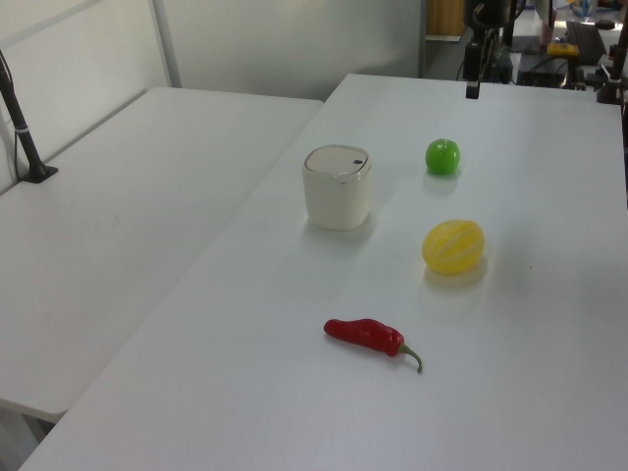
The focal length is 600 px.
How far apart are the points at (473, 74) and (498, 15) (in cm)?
9.7
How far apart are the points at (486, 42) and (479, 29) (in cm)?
2.7
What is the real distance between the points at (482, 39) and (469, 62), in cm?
4.1
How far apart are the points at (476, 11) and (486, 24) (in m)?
0.026
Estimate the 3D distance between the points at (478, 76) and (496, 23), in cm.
8.5
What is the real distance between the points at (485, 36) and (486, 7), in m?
0.047
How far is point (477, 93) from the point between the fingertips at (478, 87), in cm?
4.6
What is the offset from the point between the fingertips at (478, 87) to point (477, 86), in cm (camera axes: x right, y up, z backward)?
-1.4, -1.0, 4.7
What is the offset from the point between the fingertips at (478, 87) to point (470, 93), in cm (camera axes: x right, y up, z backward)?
-2.4, -2.0, 3.9
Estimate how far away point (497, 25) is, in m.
0.963
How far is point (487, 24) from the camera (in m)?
0.961
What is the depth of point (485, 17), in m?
0.956
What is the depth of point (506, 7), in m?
0.953
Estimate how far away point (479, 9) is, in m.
0.953
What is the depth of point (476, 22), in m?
0.967
